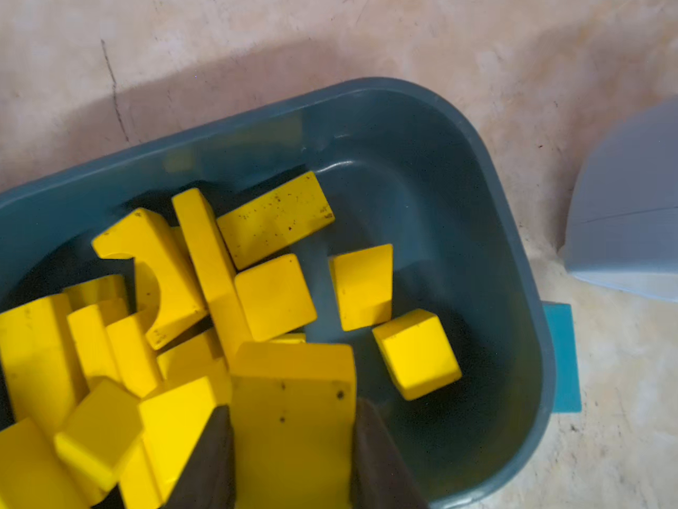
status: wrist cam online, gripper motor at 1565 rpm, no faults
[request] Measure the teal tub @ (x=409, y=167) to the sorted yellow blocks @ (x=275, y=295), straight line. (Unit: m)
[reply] Roughly 0.106m.
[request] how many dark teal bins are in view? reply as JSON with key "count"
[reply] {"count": 1}
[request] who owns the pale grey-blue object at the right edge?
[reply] Can't tell who owns it from a photo.
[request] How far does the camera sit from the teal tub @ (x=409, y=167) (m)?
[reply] Somewhere near 0.204m.
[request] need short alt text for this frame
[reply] Yellow blocks in a dark teal bin
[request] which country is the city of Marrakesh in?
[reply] Marrakesh is in Morocco.
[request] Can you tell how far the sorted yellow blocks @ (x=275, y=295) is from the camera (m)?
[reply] The camera is 0.150m from the sorted yellow blocks @ (x=275, y=295).
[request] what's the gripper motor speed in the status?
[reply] The gripper motor is at 1565 rpm.
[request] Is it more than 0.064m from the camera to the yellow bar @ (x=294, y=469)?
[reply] yes
